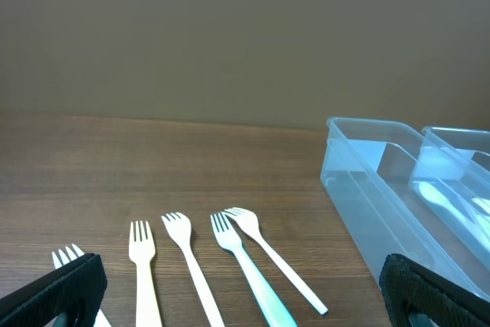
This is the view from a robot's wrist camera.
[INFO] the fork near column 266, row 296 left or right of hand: Right.
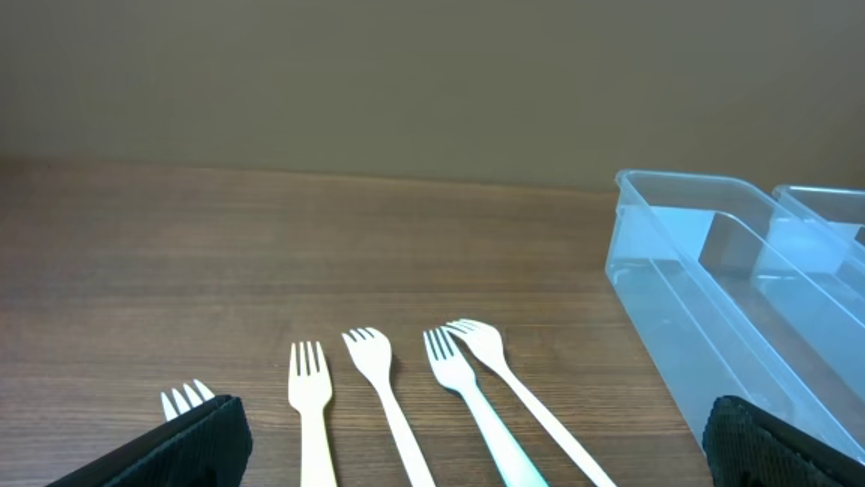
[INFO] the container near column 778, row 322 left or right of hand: Right.
